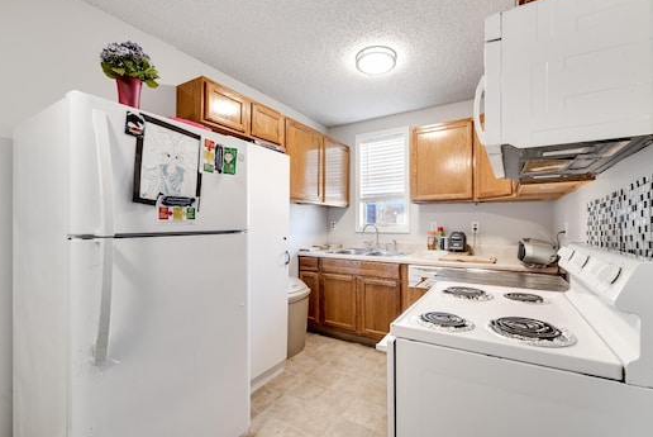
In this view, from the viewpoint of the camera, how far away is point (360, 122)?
12.2 feet

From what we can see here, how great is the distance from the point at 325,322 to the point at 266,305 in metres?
1.07

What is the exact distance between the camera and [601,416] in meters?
0.66

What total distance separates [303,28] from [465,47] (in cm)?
121

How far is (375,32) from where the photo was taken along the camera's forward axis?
6.41 feet

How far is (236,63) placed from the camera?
8.00 ft

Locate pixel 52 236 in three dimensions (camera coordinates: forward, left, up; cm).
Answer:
(117, 105, -7)

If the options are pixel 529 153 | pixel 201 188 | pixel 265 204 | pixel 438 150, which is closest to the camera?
pixel 529 153

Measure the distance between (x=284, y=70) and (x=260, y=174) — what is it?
39.3 inches

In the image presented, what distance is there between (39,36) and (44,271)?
1.36 meters

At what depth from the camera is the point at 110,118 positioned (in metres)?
1.12

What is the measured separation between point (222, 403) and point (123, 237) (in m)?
0.99

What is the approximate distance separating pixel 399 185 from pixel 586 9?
8.90 ft

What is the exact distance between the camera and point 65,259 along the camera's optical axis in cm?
109

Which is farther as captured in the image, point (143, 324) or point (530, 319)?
point (143, 324)

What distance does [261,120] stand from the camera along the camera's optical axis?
2.56m

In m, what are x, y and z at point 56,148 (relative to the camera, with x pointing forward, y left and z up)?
(1.15, 1.01, 0.26)

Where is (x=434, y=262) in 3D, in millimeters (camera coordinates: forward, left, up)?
(2477, -982, -398)

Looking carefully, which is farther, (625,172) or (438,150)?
(438,150)

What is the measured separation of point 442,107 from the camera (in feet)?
10.3

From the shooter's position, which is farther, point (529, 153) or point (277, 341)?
point (277, 341)

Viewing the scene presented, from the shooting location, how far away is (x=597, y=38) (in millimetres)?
717

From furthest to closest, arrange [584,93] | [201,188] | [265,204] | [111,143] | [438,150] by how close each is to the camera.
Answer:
[438,150] > [265,204] > [201,188] > [111,143] > [584,93]
